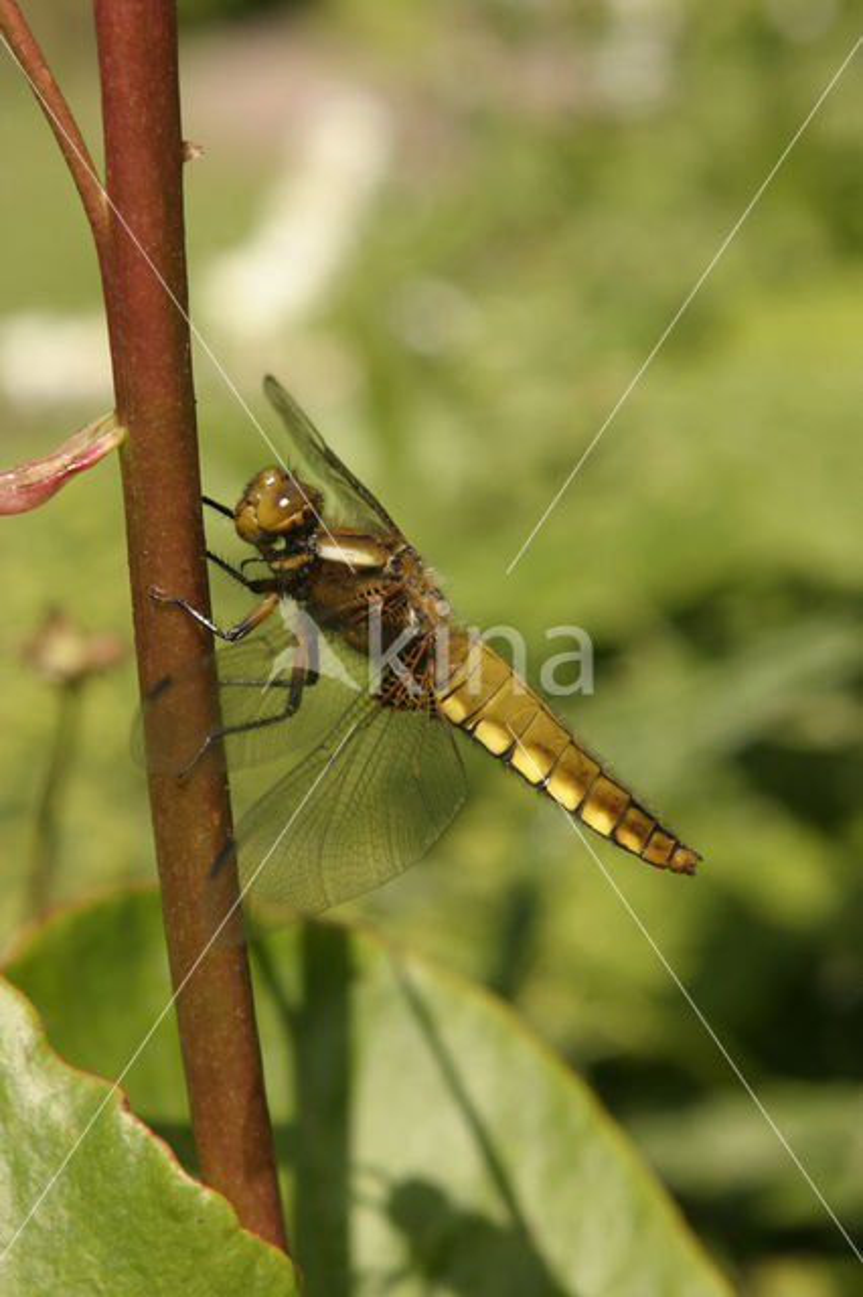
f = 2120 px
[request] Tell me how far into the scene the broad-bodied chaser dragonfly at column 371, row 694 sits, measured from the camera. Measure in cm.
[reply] 15.7 centimetres
